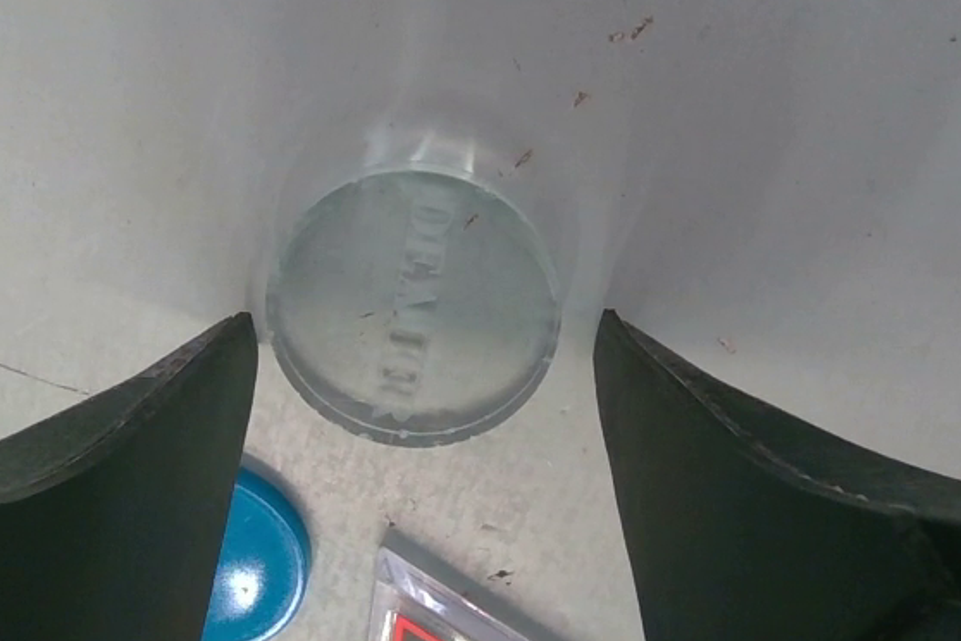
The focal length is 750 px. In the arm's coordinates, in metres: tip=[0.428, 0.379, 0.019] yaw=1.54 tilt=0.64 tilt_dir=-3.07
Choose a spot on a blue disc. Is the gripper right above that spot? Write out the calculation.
Blue disc: at (259, 586)
Where the gripper would land: (422, 330)
Gap right in the image ~ -0.037 m
Gap up in the image ~ -0.063 m
Image right, in the arm's axes = (cos(yaw), sin(yaw)) = (cos(1.54), sin(1.54)) = (0.031, 1.000)
Image up, in the arm's axes = (-sin(yaw), cos(yaw)) = (-1.000, 0.031)
Move = gap right * image right + gap up * image up = -0.037 * (0.031, 1.000) + (-0.063) * (-1.000, 0.031) = (0.062, -0.039) m
Target = tip + move = (0.428, 0.379) + (0.062, -0.039) = (0.490, 0.340) m
Length of the move = sqrt(0.062**2 + (-0.039)**2) = 0.073 m
Lined up (within 0.02 m)? 0.073 >= 0.02, so no
